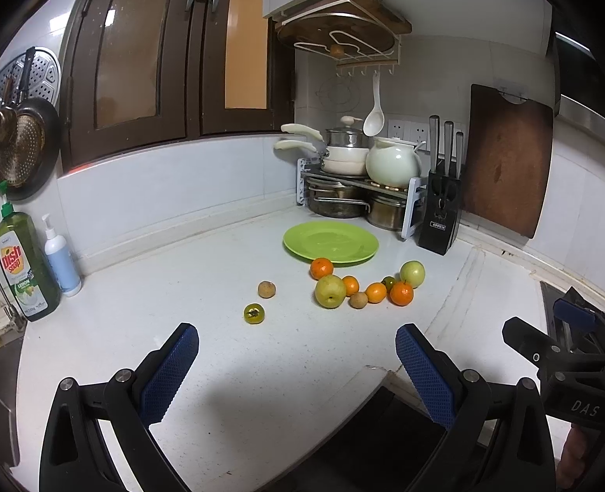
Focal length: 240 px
In camera coordinates, the yellow pear seen at column 330, row 291 has a depth of 347 mm.
In camera coordinates, the green apple seen at column 413, row 274 has a depth of 391 mm.
In camera coordinates, the small brown fruit seen at column 267, row 289 has a depth of 377 mm.
In camera coordinates, the green plate seen at column 331, row 242 has a depth of 573 mm.
